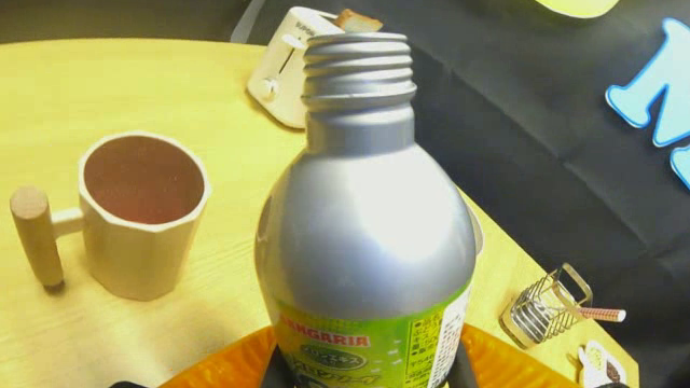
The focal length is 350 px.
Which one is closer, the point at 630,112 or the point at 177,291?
the point at 177,291

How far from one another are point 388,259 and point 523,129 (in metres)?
0.673

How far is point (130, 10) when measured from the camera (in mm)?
691

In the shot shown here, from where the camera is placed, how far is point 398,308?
0.078 metres

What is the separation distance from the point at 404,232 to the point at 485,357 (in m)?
0.073

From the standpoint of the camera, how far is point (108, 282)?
211mm

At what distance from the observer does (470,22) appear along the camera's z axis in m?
0.641

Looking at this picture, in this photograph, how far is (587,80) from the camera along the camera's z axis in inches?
21.04

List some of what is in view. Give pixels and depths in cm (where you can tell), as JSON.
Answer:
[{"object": "white toaster", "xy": [284, 67], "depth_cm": 44.9}, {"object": "small wire rack", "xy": [543, 309]}, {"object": "silver bottle", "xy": [366, 237], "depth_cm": 7.7}, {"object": "light wooden cup", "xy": [142, 216], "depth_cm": 25.8}]

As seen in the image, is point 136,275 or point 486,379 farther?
point 136,275

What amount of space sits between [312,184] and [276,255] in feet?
0.073

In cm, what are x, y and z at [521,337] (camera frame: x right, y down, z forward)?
(21.3, 20.7, 36.3)

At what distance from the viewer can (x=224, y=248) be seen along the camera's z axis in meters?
0.315

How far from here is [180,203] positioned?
0.236 m

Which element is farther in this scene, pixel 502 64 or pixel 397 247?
pixel 502 64

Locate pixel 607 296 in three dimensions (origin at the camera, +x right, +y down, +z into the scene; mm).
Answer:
(556, 260, 572)

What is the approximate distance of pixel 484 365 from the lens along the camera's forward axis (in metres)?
0.101

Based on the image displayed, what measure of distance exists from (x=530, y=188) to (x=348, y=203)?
67.7 cm
